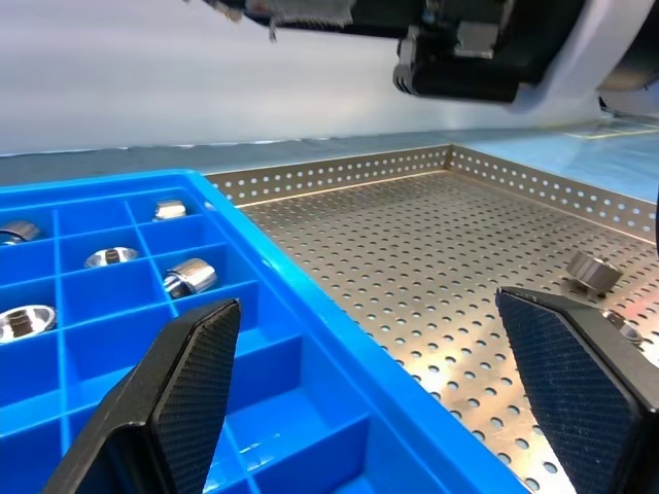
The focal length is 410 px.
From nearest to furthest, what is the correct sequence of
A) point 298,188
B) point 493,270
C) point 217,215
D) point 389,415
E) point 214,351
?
point 214,351, point 389,415, point 217,215, point 493,270, point 298,188

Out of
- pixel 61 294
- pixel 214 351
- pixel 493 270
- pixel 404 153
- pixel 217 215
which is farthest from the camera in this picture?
pixel 404 153

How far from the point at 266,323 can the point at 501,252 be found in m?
0.254

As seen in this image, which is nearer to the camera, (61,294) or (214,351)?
(214,351)

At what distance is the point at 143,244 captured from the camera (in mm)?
277

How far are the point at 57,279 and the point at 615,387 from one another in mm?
265

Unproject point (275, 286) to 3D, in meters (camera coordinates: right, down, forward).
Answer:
(-0.031, 0.019, 0.224)

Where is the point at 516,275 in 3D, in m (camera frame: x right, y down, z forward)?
(0.162, 0.020, 0.352)

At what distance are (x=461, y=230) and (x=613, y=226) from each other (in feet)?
0.619

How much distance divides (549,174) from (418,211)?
0.632ft

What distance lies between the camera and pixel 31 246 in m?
0.263

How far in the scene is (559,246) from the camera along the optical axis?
41.0 centimetres

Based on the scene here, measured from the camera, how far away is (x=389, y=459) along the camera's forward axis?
15.4 cm

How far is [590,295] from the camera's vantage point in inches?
13.19

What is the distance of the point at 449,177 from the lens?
1.922ft

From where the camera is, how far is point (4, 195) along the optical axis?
0.965ft

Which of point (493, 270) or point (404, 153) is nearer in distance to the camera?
point (493, 270)

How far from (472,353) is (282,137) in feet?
1.830

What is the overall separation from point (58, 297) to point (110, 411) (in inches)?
7.56

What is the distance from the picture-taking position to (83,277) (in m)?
0.241

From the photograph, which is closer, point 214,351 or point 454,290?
point 214,351

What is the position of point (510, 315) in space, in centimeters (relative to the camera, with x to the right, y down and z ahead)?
(4.4, 1.6, 10.0)

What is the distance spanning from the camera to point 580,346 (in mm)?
71
